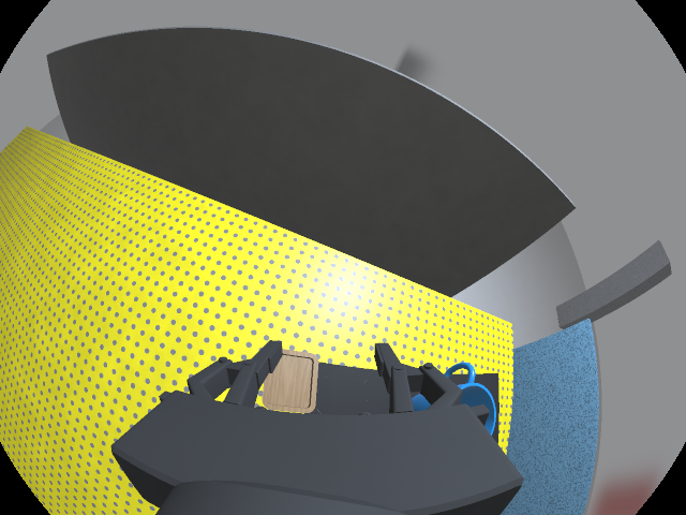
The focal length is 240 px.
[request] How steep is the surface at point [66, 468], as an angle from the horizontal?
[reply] roughly 0°
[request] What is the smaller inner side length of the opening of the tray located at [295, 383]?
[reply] roughly 0.054 m
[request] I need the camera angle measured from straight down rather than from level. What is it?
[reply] roughly 36°
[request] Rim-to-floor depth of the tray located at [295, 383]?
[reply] roughly 0.011 m
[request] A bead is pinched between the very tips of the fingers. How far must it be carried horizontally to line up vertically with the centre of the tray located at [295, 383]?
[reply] roughly 0.016 m
